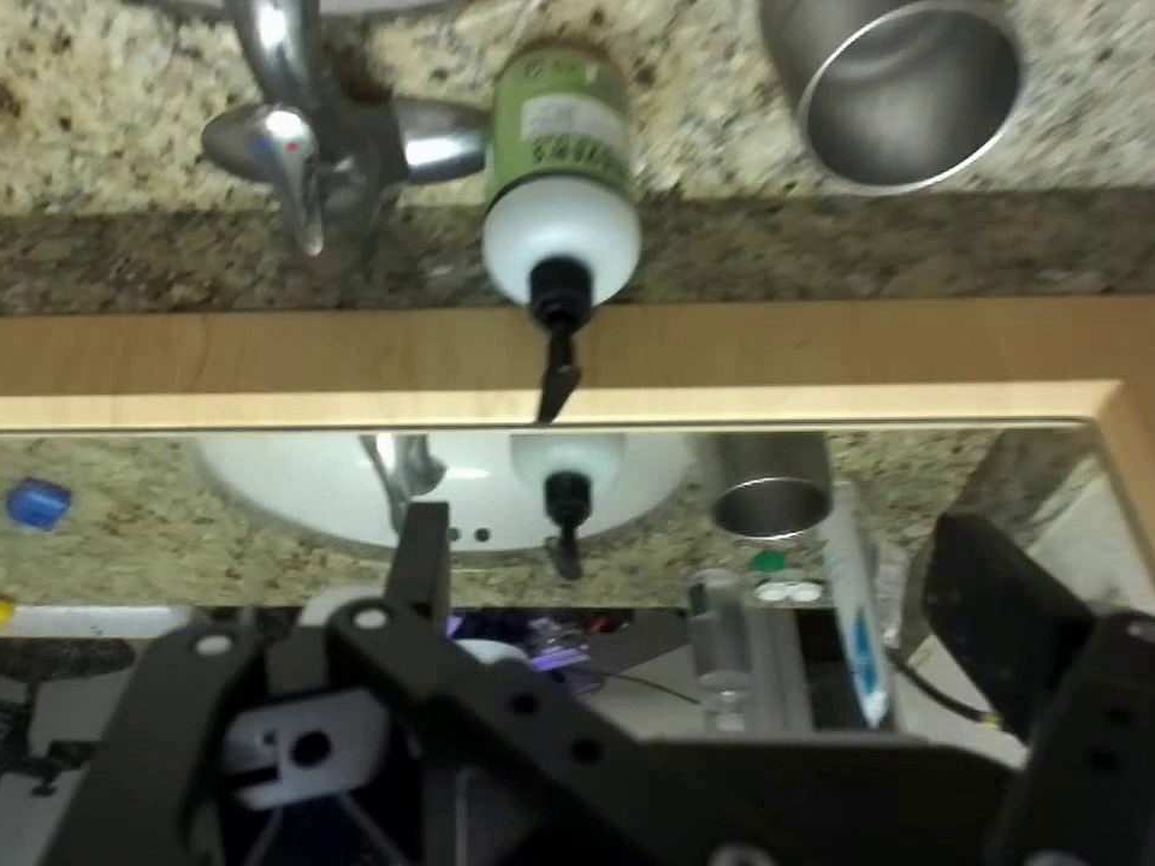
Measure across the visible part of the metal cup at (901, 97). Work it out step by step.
Real span ≈ 9.9 cm
Edge pixels: (783, 97), (1020, 97)
Span in pixels = 1020 - 783 = 237 px
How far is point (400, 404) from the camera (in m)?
0.425
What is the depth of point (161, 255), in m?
0.492
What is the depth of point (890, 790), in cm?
8.8
